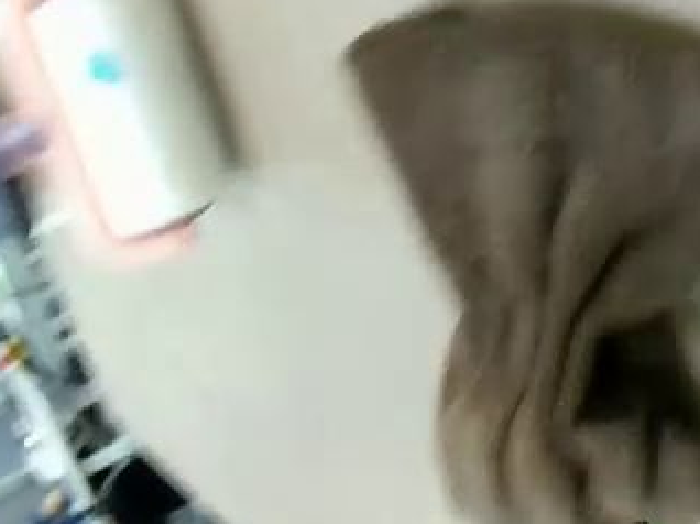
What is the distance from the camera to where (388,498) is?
1.199 feet

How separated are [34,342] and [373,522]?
5.984 feet

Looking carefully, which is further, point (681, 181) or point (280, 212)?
point (280, 212)

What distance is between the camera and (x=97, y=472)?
2.243 metres

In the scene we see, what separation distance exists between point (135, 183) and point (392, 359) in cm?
12.5

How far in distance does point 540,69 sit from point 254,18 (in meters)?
0.136

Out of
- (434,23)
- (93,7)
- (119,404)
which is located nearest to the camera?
(434,23)

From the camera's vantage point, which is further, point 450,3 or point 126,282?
point 126,282

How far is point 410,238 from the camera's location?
26.7 centimetres

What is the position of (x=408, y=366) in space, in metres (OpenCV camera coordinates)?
(0.023, 0.039, 0.303)

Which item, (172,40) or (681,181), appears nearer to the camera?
(681,181)

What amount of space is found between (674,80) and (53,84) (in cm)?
24.0

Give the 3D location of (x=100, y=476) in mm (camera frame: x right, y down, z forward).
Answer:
(-735, 636, 2243)

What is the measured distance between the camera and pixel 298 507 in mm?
470

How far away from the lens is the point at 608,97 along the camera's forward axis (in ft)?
0.560

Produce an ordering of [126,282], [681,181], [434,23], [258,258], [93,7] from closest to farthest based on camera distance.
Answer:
[681,181], [434,23], [93,7], [258,258], [126,282]

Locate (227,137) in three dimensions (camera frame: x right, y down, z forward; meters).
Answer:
(-0.051, -0.054, 0.338)

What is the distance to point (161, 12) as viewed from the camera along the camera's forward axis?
311 mm

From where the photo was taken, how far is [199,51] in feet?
1.066

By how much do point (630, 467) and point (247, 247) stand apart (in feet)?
0.755

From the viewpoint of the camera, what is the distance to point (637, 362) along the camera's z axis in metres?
0.197

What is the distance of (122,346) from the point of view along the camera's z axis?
0.655 metres

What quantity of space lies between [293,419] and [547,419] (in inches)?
9.66
